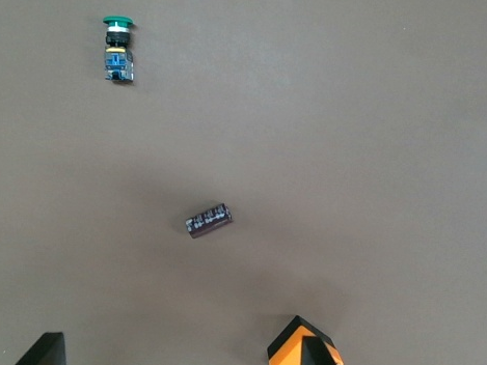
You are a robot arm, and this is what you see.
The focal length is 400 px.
By my estimate, the dark ribbed block at (210, 220) is 0.561 m from the camera.
For the fingers to line up with the dark ribbed block at (210, 220), the hand should shift 0.010 m right.
